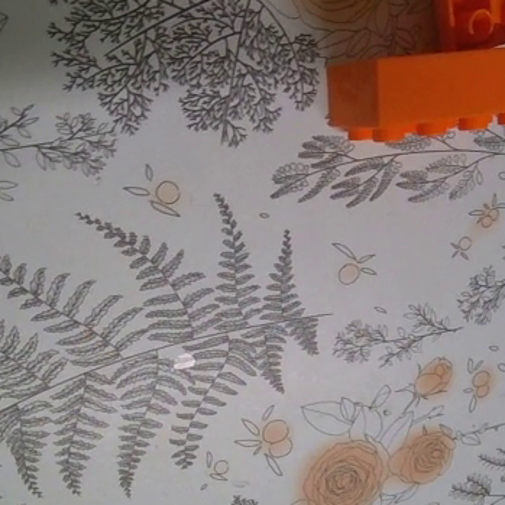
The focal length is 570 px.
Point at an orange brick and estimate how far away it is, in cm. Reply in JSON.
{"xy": [388, 99], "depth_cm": 16.1}
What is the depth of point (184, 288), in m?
0.189
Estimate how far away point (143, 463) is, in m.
0.203
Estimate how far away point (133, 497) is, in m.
0.205
